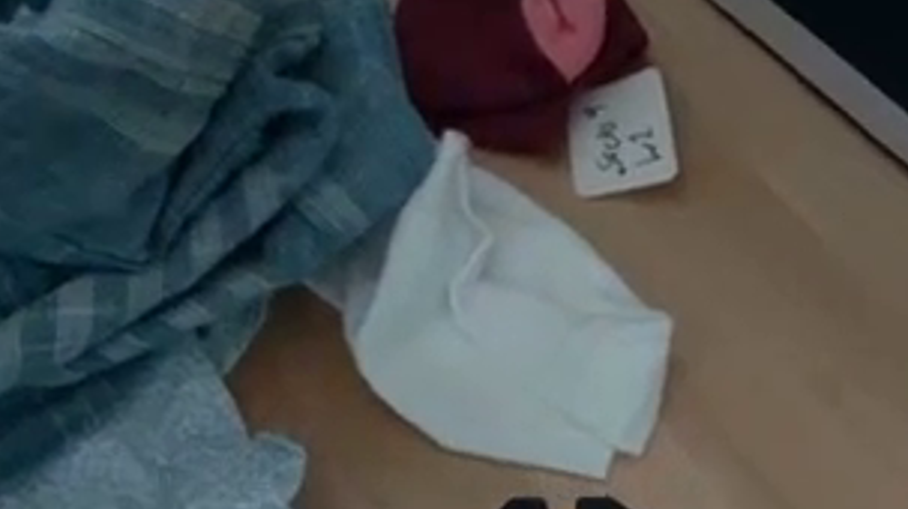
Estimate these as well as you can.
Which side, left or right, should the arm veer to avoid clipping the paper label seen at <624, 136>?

left

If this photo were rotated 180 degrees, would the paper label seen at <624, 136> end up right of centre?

no

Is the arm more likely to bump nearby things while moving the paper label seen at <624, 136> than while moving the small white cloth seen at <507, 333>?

no

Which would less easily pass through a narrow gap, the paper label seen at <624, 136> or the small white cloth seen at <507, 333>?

the small white cloth

